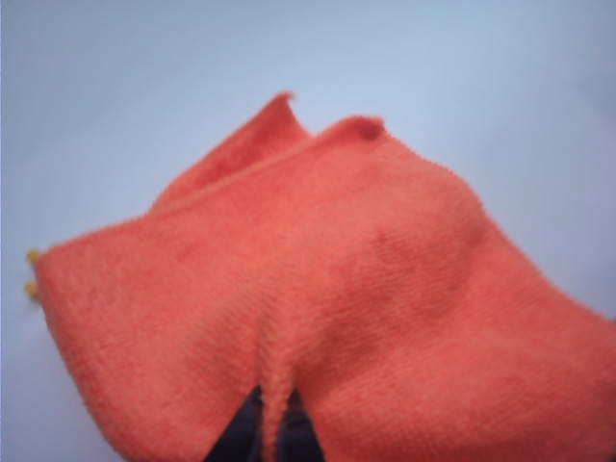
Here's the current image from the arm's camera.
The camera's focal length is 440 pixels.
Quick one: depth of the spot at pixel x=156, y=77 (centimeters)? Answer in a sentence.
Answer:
Measured from the camera, the spot at pixel x=156, y=77 is 22.5 centimeters away.
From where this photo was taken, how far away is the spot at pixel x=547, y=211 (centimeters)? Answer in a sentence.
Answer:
The spot at pixel x=547, y=211 appears at a camera distance of 19.1 centimeters.
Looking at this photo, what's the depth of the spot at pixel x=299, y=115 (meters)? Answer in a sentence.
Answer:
The camera sees the spot at pixel x=299, y=115 at a depth of 0.215 meters.
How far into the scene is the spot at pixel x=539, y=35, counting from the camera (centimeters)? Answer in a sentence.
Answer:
The z-distance from the camera to the spot at pixel x=539, y=35 is 25.3 centimeters.
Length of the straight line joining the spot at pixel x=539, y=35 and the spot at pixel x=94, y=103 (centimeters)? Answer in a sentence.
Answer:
distance from the spot at pixel x=539, y=35 to the spot at pixel x=94, y=103 is roughly 24.5 centimeters
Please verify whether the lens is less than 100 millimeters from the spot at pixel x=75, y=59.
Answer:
No
